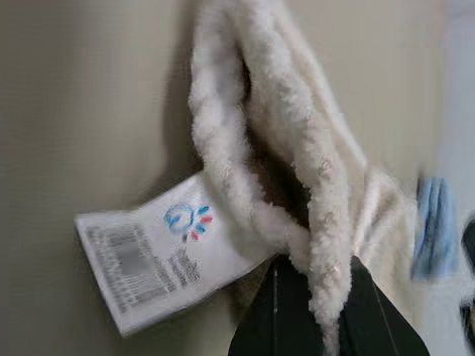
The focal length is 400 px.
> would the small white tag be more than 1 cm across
Yes.
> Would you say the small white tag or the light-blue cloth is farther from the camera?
The light-blue cloth.
